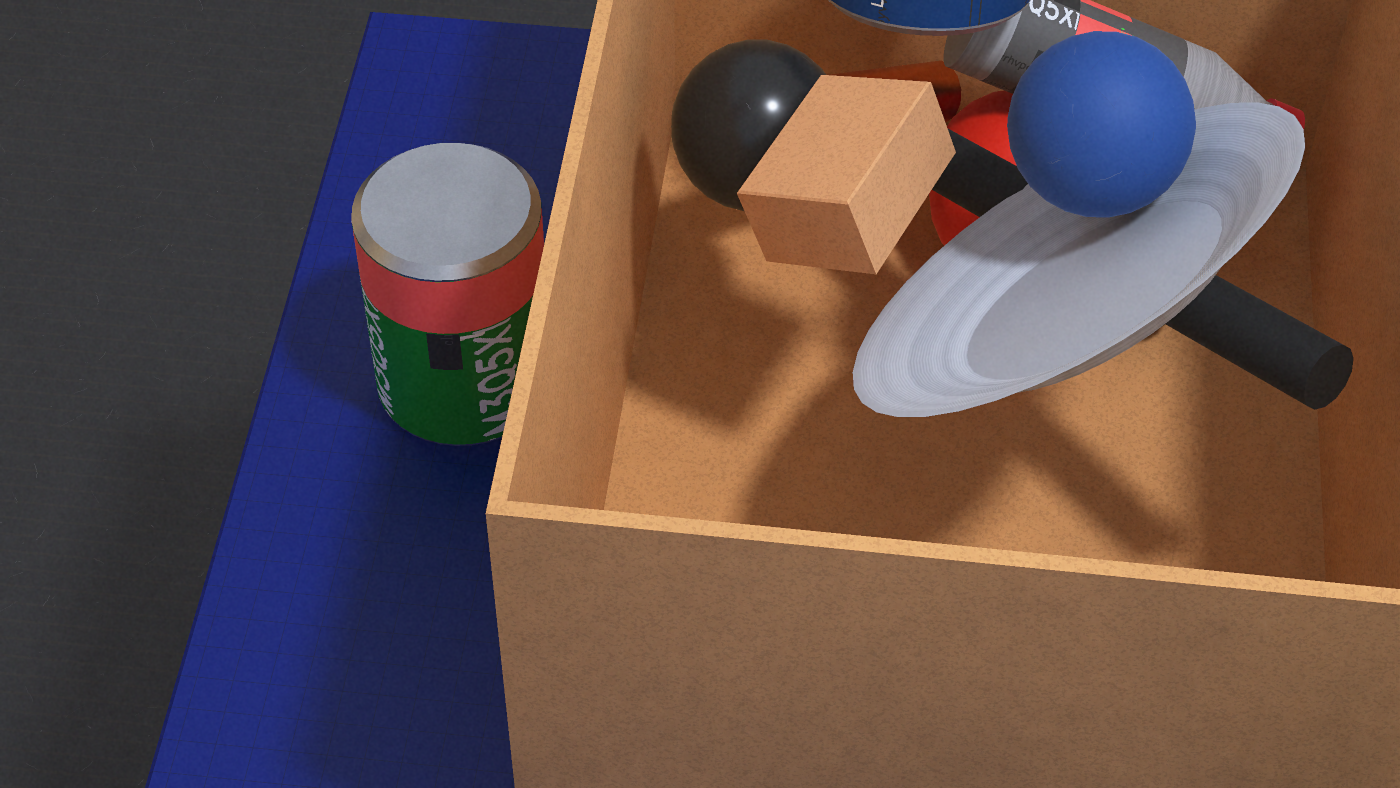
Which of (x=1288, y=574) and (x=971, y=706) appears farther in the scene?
(x=1288, y=574)

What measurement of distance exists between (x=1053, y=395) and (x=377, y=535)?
0.943 ft

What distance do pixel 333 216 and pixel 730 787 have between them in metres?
0.388

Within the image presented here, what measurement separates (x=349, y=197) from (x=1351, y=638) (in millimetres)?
547

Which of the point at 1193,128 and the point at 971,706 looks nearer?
the point at 971,706

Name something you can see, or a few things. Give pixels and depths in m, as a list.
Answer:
- can (448, 285): 0.946 m

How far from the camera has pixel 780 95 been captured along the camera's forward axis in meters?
0.929

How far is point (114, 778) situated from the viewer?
1.636 meters

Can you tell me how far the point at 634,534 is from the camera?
0.731 meters

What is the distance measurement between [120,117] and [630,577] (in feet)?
4.554

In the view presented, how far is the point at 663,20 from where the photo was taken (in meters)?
1.054

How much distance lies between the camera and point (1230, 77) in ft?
3.340

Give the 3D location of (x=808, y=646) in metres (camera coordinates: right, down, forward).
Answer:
(0.034, 0.078, 0.765)

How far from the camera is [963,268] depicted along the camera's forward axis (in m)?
0.933

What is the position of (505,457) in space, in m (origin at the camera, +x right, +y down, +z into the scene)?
(-0.058, 0.019, 0.745)

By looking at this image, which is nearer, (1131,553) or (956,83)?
(1131,553)

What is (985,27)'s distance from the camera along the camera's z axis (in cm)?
94.8

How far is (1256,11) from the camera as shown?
105.9 cm
